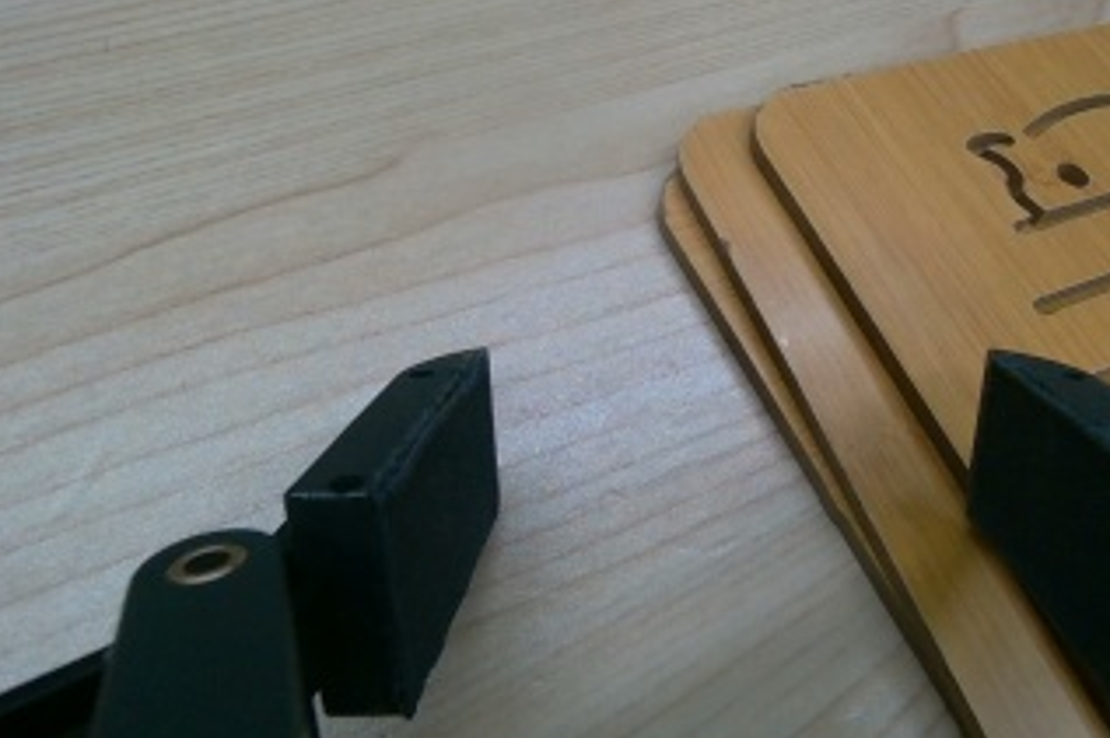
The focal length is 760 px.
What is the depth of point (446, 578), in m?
0.076
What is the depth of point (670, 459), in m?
0.115
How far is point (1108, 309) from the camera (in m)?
0.131
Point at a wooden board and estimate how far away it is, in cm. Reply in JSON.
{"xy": [1038, 732], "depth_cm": 9.8}
